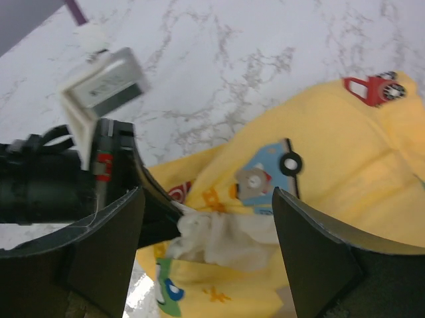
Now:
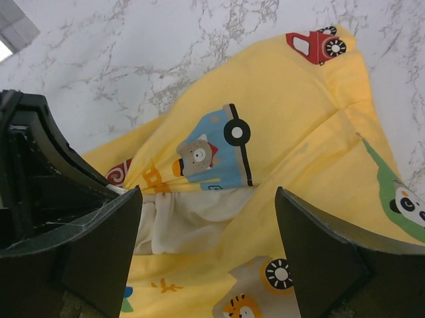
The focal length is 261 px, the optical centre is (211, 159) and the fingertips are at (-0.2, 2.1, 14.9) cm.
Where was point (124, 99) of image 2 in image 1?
[152, 139]
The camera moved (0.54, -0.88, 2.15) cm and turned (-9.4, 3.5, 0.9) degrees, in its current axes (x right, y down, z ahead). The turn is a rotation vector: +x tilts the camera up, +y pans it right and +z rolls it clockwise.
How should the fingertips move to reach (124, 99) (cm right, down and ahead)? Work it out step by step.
In image 1: (152, 139)
Lens distortion: small
Without the rotation = (152, 139) rotated by (9.4, -3.5, -0.9) degrees = (132, 95)
Disparity in x = 132 − 124 = 8 px, too small to triangulate
Estimated depth ≈ 32.2 cm
Right of the camera = (x − centre x) × depth ÷ focal length = (124 − 211) × 32.2 ÷ 261 = -10.7 cm
Down from the camera = (y − centre y) × depth ÷ focal length = (99 − 159) × 32.2 ÷ 261 = -7.4 cm
Offset = (right, down, depth) − fingertips = (-10.7, -7.4, 32.2) − (-0.2, 2.1, 14.9) = (-10.5, -9.5, 17.3) cm
Would closing now pinch that exact spot? no
